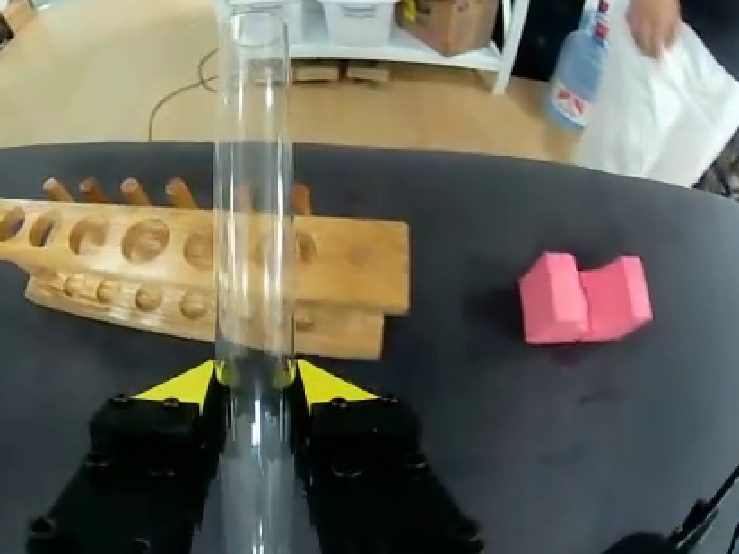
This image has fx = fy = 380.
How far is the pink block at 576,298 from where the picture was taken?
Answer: Approximately 0.193 m.
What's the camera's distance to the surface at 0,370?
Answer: Approximately 0.167 m.
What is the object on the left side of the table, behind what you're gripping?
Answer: It is a wooden rack with round holes and a row of pegs.
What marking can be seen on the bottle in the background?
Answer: A red and white label
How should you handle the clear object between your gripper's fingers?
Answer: Hold it gently but securely and move it slowly, since it may be glass and could break if squeezed or knocked.
